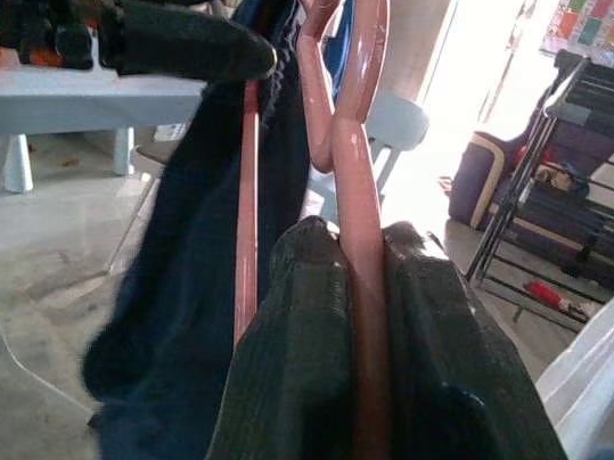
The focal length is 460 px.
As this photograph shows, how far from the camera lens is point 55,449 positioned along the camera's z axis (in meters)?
0.901

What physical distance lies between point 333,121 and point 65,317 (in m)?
1.247

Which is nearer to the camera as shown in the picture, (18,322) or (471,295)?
(471,295)

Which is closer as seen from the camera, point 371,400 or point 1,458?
point 371,400

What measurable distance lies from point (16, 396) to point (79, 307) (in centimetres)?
27.3

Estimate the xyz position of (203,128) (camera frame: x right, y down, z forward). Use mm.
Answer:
(-56, -55, 251)

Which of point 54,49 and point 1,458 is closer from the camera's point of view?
point 54,49

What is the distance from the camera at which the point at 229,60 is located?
0.659ft

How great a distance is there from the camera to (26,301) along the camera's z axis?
3.905 feet

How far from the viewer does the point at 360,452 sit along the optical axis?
0.220 feet

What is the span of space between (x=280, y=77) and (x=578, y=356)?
63.6 cm

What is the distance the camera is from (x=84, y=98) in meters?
0.542

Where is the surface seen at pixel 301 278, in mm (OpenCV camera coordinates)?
(-1, 7, 68)

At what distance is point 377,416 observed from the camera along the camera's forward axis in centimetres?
6.9

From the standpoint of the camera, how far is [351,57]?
3.94 inches

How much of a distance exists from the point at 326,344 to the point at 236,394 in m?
0.013

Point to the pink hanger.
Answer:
[361, 178]

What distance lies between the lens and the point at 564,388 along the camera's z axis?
2.158ft
